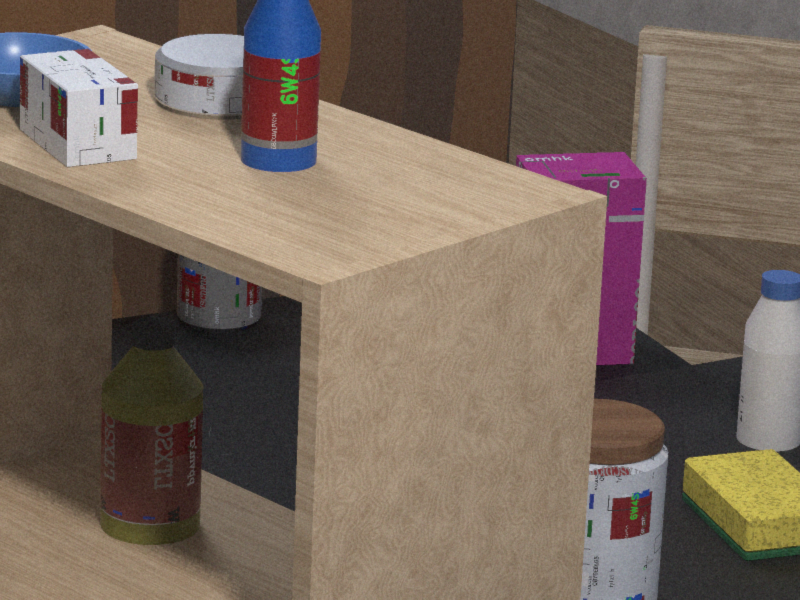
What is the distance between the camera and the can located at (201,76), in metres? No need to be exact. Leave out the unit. 2.2
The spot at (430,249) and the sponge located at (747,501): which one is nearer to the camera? spot at (430,249)
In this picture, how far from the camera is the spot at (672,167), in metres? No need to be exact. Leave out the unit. 4.0
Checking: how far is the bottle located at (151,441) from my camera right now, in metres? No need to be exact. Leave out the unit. 2.3
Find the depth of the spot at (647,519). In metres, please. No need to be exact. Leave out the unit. 2.3
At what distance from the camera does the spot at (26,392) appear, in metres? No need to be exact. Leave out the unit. 2.4
